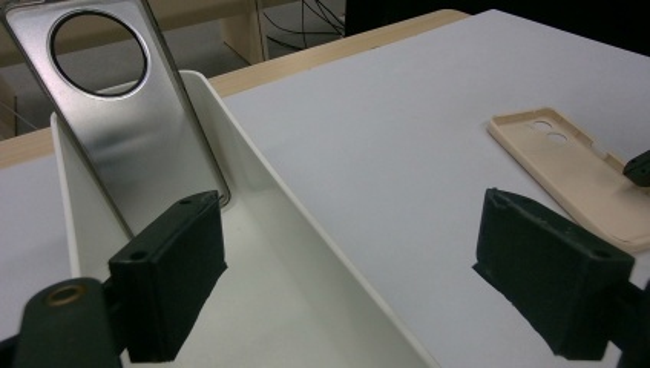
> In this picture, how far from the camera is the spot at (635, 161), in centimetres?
It's roughly 27.3 cm from the lens.
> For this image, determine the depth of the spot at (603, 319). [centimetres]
It's 6.6 cm away.
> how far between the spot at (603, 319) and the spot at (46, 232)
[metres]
About 0.338 m, straight-line.
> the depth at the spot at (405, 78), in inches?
I'd estimate 16.7 in.
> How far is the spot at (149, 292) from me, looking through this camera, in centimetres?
I'd estimate 6.4 cm.
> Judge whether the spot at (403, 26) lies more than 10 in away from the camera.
yes
